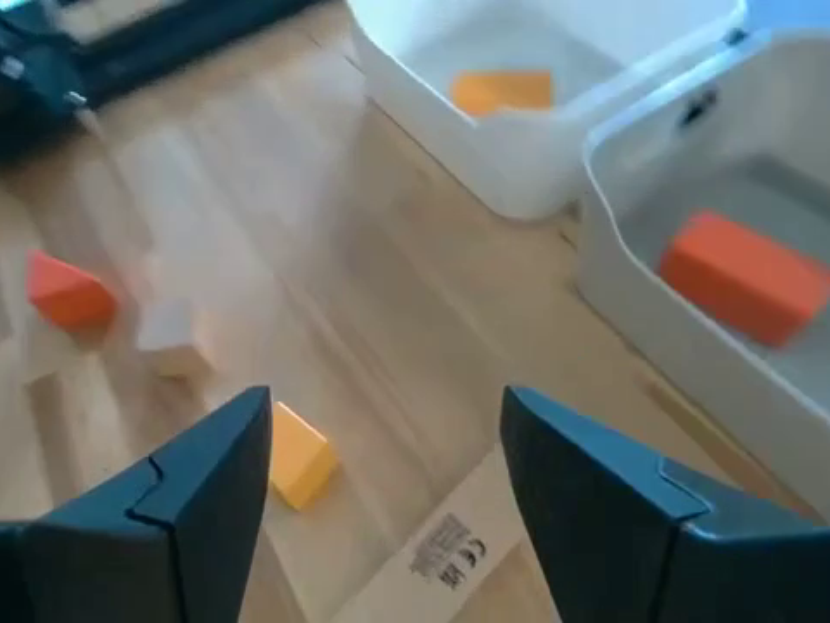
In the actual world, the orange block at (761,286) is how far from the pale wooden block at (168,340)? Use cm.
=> 27.2cm or so.
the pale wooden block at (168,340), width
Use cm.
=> Roughly 3.1cm.
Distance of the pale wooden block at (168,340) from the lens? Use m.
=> Estimated at 0.279m.
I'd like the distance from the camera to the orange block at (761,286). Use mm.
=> Estimated at 242mm.
